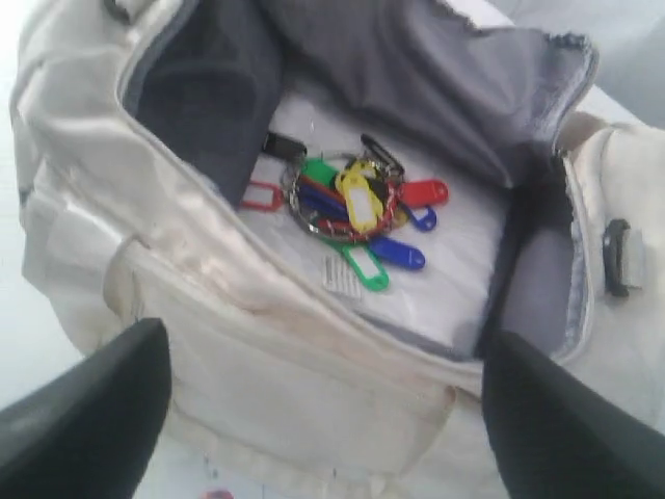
left or right for the key tags seen at <358, 208>
a: left b: right
Answer: b
Looking down the gripper's axis, how far ahead of the tips is the key tags seen at <358, 208>?
a: 435 mm b: 176 mm c: 277 mm
Answer: c
